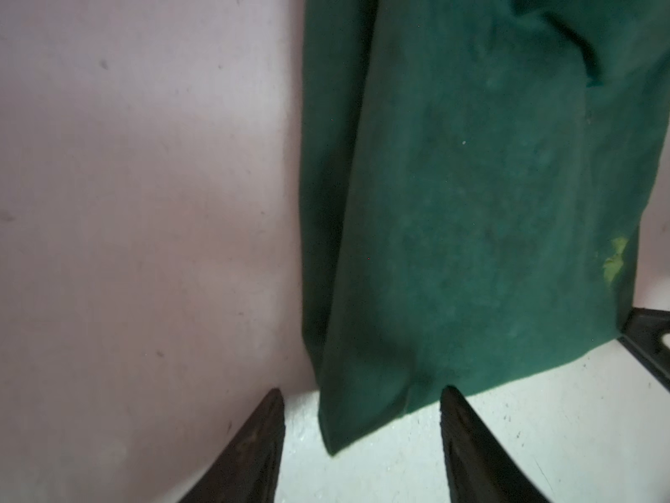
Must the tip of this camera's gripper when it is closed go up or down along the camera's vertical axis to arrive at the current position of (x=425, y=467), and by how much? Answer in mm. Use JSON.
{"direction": "down", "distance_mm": 47}

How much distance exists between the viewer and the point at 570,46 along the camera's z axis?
0.10 metres

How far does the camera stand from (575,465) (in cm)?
19.3

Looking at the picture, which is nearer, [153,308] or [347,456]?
[153,308]

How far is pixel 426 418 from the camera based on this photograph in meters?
0.13

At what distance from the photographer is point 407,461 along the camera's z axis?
0.418 feet

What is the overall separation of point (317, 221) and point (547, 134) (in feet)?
0.30

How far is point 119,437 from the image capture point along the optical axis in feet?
0.28

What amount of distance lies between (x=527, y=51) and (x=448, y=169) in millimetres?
50

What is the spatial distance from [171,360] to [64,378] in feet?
0.07

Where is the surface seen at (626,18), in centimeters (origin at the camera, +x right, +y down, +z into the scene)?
(10.7, -8.0, 9.4)

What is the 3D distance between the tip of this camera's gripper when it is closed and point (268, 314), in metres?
0.04

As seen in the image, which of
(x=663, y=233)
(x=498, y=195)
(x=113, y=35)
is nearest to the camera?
(x=113, y=35)

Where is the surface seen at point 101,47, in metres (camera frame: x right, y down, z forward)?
(-0.056, -0.046, 0.072)

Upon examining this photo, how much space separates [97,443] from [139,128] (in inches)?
3.13

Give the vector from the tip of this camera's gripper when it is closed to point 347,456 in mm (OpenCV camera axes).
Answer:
(-2, 28, 20)

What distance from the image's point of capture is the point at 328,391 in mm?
90

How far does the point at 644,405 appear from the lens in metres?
0.24

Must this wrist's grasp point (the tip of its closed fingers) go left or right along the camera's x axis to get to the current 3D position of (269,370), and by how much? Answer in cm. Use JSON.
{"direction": "left", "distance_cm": 2.9}

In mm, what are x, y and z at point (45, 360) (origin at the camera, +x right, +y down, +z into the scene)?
(-71, 25, 76)

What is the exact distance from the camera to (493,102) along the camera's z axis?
9.1cm

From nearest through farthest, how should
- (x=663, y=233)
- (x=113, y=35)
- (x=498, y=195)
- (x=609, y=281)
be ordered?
(x=113, y=35)
(x=498, y=195)
(x=609, y=281)
(x=663, y=233)

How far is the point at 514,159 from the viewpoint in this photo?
0.317 feet

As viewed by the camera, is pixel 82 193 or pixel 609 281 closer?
pixel 82 193

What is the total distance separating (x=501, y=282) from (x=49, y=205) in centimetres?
13.9

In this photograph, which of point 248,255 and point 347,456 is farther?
point 347,456
